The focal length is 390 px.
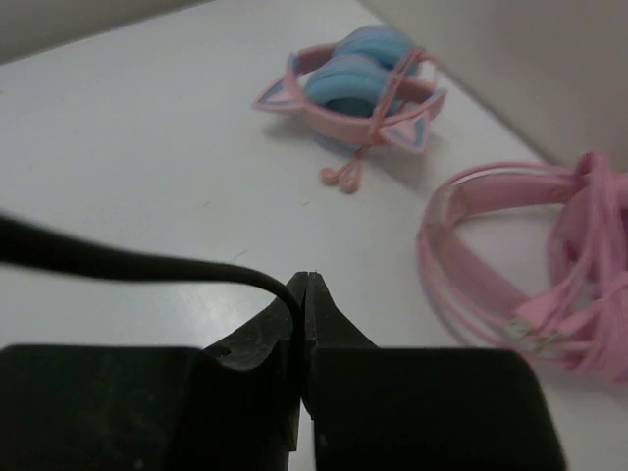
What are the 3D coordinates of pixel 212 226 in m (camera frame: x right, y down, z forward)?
(-0.099, -0.006, 0.347)

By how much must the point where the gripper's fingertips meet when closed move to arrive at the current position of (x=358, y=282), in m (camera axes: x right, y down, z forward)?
(0.036, 0.023, 0.176)

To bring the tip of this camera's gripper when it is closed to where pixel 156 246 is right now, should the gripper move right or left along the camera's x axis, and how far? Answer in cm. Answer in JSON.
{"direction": "left", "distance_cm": 13.9}

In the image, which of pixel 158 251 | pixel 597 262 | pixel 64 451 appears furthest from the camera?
pixel 158 251

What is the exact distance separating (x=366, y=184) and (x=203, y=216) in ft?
0.513

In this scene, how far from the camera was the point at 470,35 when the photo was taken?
402 millimetres

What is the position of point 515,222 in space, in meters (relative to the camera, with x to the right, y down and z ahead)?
(0.181, -0.010, 0.359)

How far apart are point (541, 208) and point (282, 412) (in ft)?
1.230

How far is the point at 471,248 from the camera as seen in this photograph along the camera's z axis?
0.344m

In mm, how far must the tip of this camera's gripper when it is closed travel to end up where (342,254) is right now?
190

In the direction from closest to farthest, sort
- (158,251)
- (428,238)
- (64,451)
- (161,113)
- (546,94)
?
(64,451)
(428,238)
(158,251)
(546,94)
(161,113)

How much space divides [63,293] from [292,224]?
0.197 m

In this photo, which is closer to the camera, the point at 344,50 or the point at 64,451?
the point at 64,451

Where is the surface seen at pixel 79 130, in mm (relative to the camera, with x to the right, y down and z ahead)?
(-253, -106, 396)

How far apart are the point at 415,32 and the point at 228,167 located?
0.289m

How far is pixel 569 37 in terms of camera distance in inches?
12.52

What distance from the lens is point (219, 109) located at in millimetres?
418

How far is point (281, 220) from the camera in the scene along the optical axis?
0.352 m

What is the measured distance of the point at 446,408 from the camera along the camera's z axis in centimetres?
3.1

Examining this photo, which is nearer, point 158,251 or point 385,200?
point 158,251

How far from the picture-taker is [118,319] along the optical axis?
302 millimetres

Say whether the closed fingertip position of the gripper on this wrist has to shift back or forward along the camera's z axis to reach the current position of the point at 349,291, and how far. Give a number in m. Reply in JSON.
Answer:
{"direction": "forward", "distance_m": 0.172}

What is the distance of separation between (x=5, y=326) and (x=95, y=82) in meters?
0.279

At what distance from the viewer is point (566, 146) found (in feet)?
1.205

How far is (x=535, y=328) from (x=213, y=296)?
0.768ft

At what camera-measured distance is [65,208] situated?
1.148ft

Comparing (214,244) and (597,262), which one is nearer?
(597,262)
